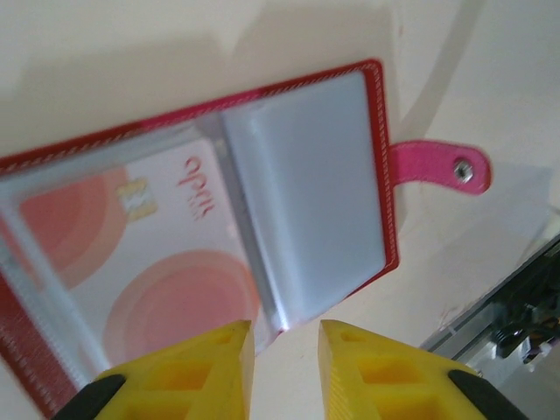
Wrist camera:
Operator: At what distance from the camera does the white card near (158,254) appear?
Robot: 10.8 centimetres.
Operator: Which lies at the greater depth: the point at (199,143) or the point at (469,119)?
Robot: The point at (469,119).
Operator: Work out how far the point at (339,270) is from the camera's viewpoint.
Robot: 15.4 centimetres.
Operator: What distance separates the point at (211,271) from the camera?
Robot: 12.0 centimetres.
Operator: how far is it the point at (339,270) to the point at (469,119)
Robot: 12.3 centimetres.
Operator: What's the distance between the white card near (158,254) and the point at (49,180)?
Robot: 3.6 centimetres.
